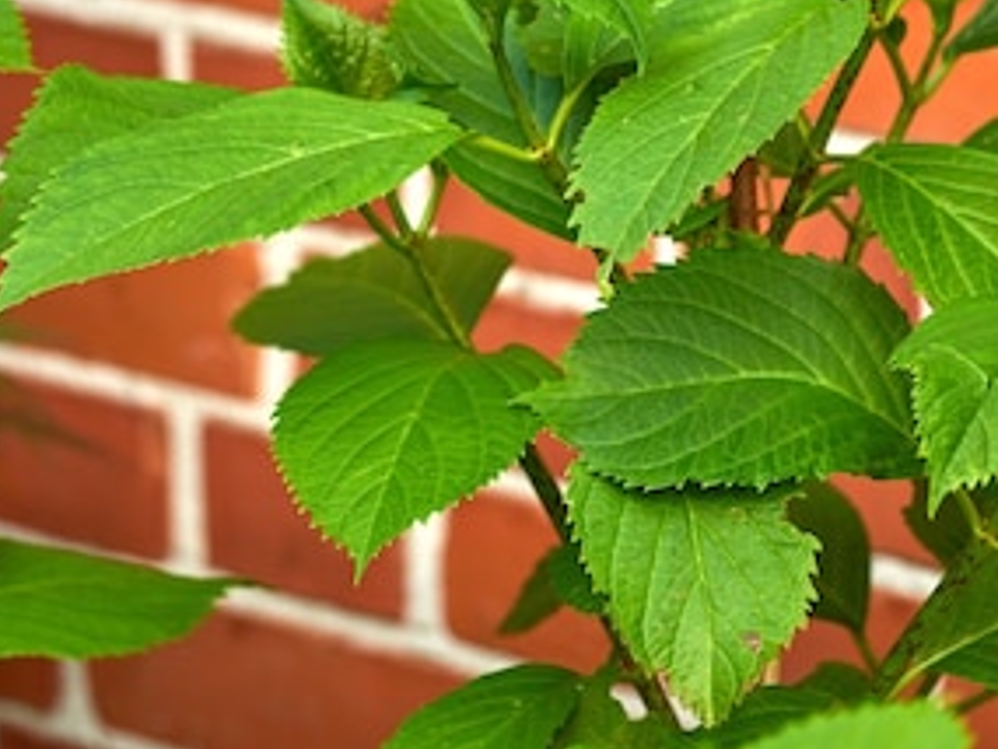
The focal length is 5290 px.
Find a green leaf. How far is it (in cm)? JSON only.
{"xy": [215, 183], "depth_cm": 152.0}
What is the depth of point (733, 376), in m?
1.55
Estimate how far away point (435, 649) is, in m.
2.43
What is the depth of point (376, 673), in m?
2.45
